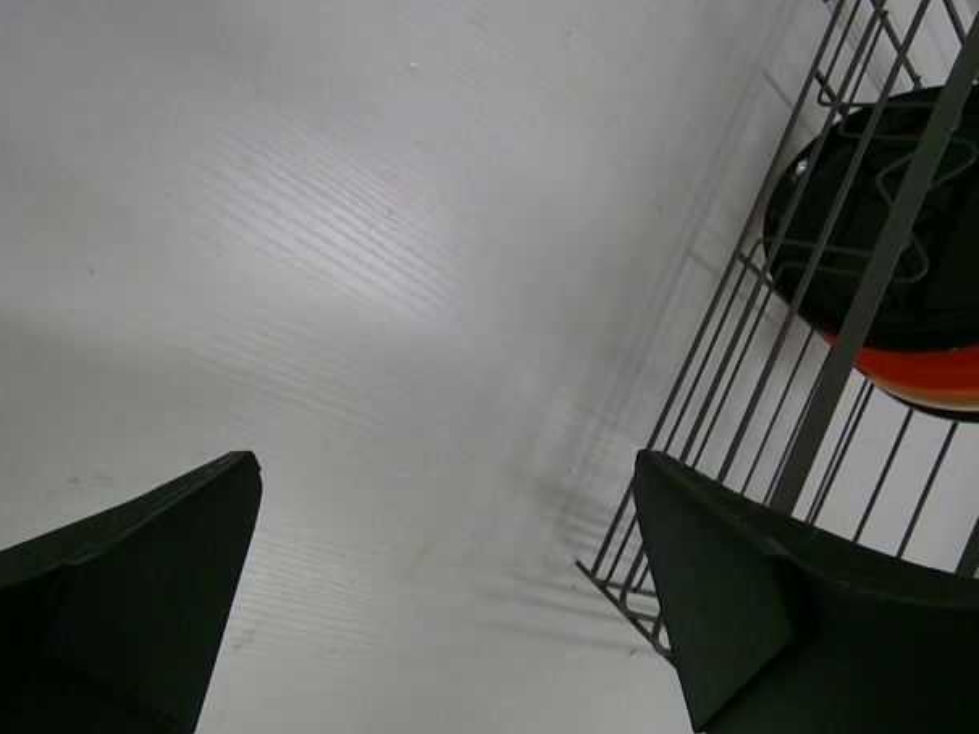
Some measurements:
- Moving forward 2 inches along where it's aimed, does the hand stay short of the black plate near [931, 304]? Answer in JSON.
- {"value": true}
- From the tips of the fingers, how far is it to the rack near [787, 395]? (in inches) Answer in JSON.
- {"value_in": 14.1}
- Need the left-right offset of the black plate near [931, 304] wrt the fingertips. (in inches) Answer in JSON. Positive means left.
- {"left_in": -9.4}
